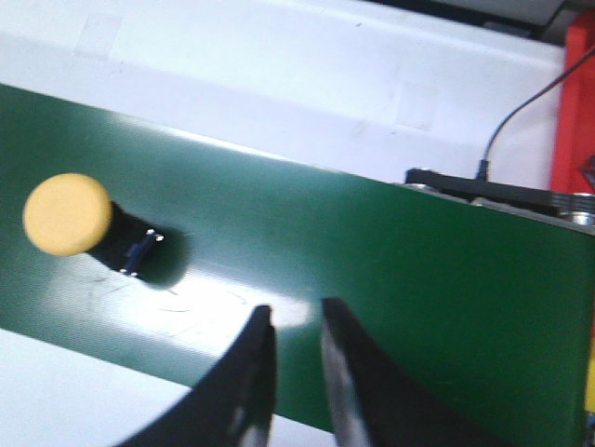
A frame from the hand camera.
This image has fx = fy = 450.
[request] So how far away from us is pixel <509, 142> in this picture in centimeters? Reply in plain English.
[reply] About 36.2 cm from the camera.
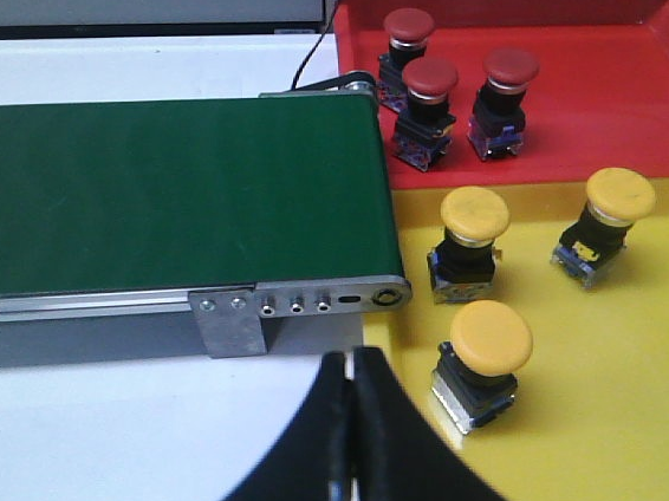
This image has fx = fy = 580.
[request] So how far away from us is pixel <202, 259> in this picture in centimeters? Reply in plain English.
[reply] About 30.6 cm from the camera.
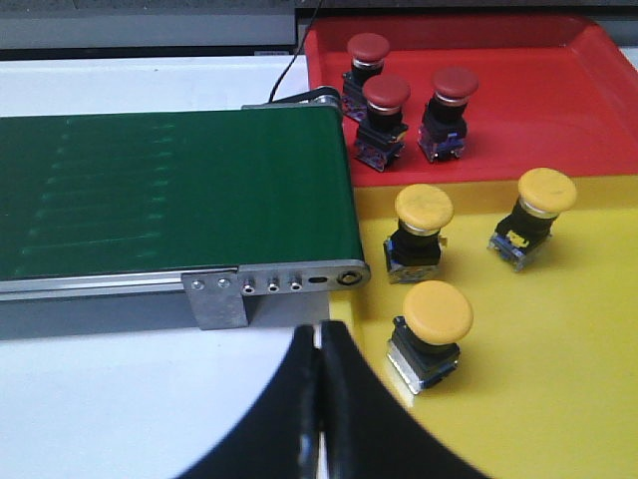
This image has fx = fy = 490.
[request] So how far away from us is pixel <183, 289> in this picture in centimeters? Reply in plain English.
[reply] About 30.5 cm from the camera.
